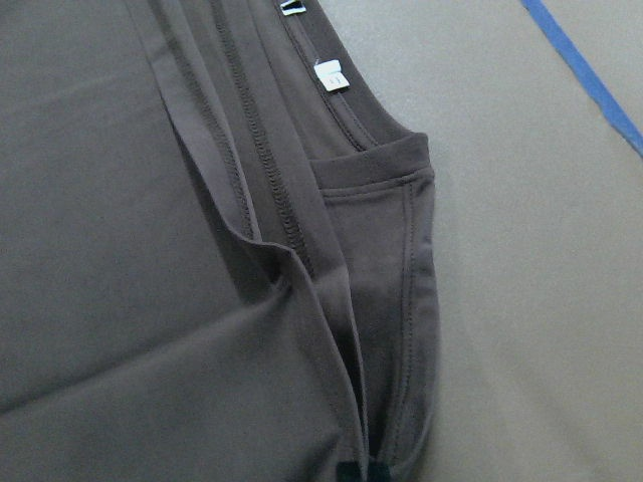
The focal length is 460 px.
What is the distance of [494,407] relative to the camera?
7.17 inches

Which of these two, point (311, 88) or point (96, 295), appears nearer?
point (96, 295)

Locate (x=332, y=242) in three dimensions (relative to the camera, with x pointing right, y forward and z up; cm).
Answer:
(0.4, 21.0, -0.1)

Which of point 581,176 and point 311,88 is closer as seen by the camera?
point 581,176

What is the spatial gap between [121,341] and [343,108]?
0.501 ft

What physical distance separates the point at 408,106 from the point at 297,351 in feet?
0.439

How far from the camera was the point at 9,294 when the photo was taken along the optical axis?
0.215 m

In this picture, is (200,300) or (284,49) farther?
(284,49)

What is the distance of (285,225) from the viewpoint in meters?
0.216

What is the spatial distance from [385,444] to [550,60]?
204mm

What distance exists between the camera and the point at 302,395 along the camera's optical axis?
7.41 inches

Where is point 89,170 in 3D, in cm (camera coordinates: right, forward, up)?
(-11.9, 23.7, 3.5)

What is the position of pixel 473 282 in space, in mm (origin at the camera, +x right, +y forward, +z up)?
(65, 201, -19)

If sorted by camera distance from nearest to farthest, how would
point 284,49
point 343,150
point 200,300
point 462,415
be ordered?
1. point 462,415
2. point 200,300
3. point 343,150
4. point 284,49

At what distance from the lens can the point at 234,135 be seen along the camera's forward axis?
0.777 feet

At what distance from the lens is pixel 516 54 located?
0.243 meters

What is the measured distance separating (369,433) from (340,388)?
2.0cm

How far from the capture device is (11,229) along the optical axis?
22.8 cm

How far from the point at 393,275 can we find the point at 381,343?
3.0 centimetres

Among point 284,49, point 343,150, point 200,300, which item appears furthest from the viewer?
point 284,49

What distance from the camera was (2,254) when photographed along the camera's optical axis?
0.223 m

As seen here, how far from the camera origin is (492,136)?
226mm

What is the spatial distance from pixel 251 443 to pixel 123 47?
22.4 cm
